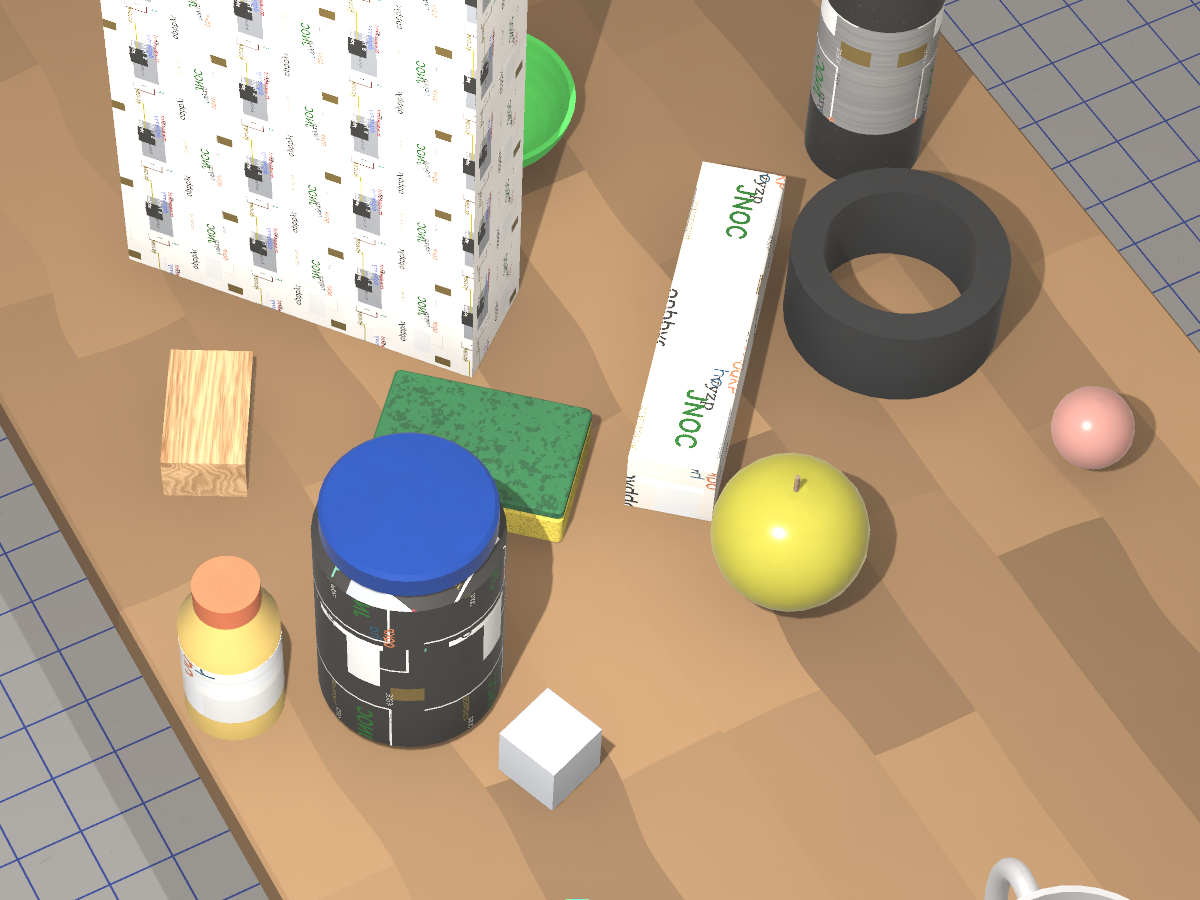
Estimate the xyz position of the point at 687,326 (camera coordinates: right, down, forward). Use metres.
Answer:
(0.042, -0.059, 1.701)

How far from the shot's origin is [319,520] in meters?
1.513

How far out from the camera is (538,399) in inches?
66.56

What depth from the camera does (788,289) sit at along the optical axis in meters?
1.736

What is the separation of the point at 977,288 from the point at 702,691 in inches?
9.71

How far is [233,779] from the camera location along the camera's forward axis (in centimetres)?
159.3

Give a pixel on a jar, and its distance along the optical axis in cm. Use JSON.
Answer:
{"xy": [409, 589], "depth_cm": 150.1}

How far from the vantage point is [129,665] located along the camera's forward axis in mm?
2590

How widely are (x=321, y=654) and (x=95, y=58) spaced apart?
0.414m

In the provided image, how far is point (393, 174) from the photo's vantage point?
1.627 m

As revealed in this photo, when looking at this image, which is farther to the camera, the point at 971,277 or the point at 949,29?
the point at 949,29

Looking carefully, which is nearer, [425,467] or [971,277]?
[425,467]

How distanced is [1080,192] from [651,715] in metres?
1.361

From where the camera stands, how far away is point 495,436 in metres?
1.677

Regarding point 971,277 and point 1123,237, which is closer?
point 971,277

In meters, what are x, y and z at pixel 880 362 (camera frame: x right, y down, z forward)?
(0.135, -0.042, 1.709)

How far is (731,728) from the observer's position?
1.618 m

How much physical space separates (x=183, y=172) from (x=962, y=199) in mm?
381
